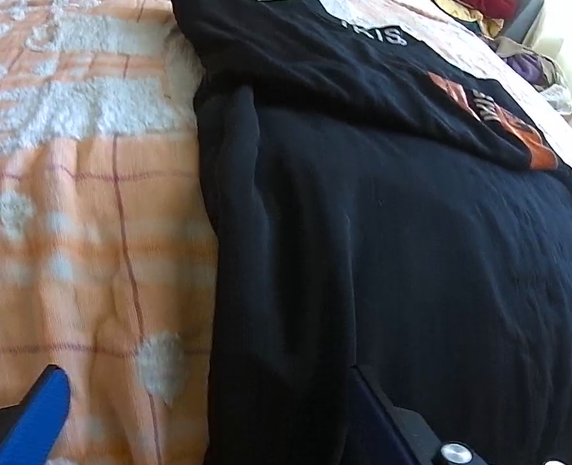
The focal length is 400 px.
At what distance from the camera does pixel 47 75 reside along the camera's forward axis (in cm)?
19.7

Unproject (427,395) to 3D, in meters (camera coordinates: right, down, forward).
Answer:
(0.063, 0.065, 0.150)

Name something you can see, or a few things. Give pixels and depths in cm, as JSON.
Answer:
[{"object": "black garment", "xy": [429, 258], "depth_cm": 18.1}]

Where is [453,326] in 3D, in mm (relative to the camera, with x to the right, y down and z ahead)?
(79, 40, 169)

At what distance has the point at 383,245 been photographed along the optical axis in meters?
0.172

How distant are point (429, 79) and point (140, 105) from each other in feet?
0.804

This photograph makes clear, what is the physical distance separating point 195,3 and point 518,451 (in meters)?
0.358

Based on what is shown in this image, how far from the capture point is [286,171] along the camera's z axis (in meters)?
0.169

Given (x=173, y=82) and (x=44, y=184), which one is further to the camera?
(x=173, y=82)

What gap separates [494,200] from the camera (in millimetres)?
239

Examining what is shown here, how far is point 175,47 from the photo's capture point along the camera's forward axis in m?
0.259

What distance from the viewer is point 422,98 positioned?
0.275m

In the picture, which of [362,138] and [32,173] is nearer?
[32,173]

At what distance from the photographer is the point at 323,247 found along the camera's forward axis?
15.0cm

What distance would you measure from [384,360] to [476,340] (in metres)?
0.059

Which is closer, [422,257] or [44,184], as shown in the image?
[44,184]

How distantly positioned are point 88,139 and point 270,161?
8.4cm

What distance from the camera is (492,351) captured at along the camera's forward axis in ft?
0.570
